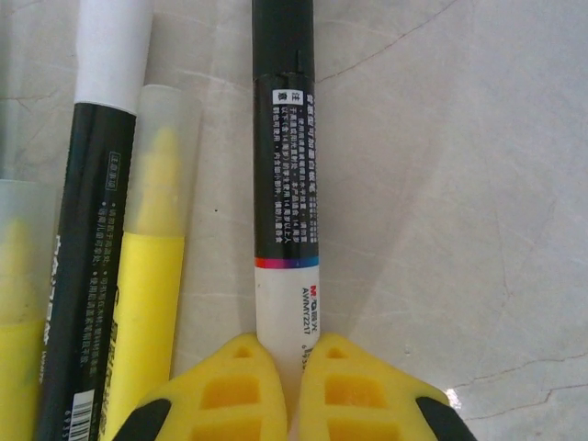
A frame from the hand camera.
Is it more than 0.2 m from the camera to the yellow highlighter at <152, 275>?
no
Tell me the distance from the viewpoint to the black marker pen at <285, 175>. (Unit: metres) Just the number.
0.081
How far into the scene is the point at <118, 327>, counting from the camera? (Unit: metres) Just the number.
0.085
Give the depth of the point at <47, 137> relative to the camera. (Unit: metres) Just the number.
0.098
Please report the distance between the lens and the point at <469, 307>. (Unit: metres) Just the number.
0.096
The point at <553, 208> is how far from the camera? (Unit: metres) Just the number.
0.095
I'm wondering how far the black marker pen at <285, 175> is from the yellow highlighter at <152, 275>. (Unit: metres) Just the number.
0.040
